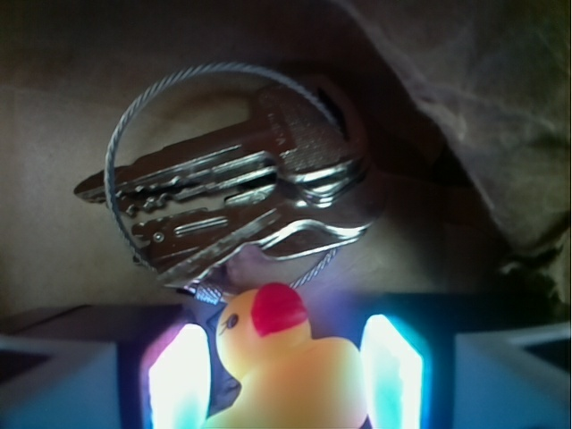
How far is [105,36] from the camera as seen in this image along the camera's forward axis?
6.1 cm

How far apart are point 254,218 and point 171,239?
1.8cm

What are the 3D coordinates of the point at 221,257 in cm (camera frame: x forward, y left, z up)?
(6.1, 1.0, -0.8)

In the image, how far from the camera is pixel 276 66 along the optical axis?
67 mm

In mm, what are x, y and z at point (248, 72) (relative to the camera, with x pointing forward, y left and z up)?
(68, 5, 34)

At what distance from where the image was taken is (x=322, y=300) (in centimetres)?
7.1

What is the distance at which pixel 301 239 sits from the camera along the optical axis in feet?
0.21

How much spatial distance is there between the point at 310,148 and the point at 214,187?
0.02m

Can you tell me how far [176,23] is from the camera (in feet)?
0.20

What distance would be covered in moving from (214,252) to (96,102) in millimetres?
41

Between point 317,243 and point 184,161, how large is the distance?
0.03 meters

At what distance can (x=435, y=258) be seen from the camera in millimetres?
80

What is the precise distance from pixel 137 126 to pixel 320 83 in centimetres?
4.2

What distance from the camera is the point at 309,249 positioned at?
0.07m

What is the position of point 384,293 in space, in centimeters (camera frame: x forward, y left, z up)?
(7.6, -2.9, -2.0)

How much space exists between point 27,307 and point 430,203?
0.10 m

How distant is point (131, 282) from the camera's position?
6.2 cm

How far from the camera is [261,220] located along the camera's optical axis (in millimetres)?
63
